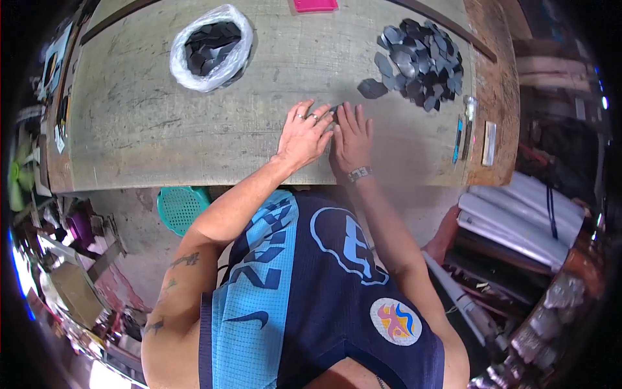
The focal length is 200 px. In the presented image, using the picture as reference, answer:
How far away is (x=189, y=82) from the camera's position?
1.021 ft

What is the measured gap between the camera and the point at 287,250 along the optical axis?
246 millimetres

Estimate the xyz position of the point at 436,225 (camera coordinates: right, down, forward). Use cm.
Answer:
(119.3, 33.3, 167.7)

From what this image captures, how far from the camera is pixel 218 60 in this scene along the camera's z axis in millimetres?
313

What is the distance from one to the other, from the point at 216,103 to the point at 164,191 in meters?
0.54

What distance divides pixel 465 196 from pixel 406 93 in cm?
174.5

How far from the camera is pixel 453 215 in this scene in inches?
66.72

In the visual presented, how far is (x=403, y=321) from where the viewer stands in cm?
17.7

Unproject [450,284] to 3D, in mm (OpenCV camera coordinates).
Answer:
(1167, 792, 1284)

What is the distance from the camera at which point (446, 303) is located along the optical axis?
3.343 ft

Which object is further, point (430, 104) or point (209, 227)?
point (430, 104)

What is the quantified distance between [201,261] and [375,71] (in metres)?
0.54

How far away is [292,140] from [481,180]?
0.80 meters

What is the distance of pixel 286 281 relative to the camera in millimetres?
201

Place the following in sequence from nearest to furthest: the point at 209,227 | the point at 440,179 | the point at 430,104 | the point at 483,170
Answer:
the point at 209,227, the point at 430,104, the point at 440,179, the point at 483,170

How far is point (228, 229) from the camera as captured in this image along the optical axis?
322 mm

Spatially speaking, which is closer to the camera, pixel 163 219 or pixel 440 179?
pixel 440 179

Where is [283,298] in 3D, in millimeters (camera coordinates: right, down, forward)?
(-31, 108, 180)

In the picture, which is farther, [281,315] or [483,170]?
[483,170]

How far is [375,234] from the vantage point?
1.353 feet

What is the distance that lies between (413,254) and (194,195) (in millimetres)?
770

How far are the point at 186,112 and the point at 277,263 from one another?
0.39 m

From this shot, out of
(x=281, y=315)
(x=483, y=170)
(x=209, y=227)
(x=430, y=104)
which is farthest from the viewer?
(x=483, y=170)
